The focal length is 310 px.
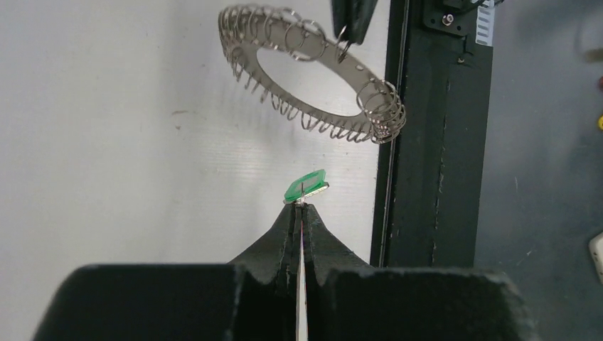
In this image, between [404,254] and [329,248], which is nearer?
[329,248]

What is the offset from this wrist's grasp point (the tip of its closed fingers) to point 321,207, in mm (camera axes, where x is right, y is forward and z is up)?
(21, 213, -22)

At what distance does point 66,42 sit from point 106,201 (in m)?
0.162

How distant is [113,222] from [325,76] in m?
0.279

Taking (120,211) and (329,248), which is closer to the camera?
(329,248)

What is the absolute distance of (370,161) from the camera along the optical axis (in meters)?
0.377

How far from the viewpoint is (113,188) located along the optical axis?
0.312m

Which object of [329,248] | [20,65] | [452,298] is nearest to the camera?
[452,298]

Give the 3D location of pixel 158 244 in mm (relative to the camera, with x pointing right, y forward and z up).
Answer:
(-154, 322, -75)

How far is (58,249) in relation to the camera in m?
0.301

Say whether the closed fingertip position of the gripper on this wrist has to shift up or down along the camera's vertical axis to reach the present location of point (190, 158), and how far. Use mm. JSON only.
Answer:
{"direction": "up", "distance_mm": 34}

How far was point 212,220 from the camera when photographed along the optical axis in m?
0.335

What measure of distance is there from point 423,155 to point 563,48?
0.940 feet

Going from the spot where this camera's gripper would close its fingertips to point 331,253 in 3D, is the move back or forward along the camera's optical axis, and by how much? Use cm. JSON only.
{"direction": "back", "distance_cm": 6.3}

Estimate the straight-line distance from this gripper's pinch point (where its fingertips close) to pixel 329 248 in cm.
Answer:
6.0

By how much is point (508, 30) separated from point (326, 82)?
0.283 meters

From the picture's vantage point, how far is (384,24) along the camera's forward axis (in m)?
0.382

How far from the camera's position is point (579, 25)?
0.458 metres

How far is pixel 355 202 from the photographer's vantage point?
0.372 metres

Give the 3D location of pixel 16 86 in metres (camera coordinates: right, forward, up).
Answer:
(-0.277, 0.293, 0.083)

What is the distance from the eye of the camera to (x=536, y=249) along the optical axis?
1.442 feet

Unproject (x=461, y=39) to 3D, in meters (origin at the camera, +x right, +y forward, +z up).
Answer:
(0.207, 0.407, 0.178)

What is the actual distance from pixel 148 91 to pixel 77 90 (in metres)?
0.066

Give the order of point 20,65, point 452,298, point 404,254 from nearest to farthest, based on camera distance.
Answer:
point 452,298 < point 20,65 < point 404,254

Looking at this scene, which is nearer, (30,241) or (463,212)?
(30,241)

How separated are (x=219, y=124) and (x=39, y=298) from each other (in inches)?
9.61

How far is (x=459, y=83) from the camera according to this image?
1.336 ft
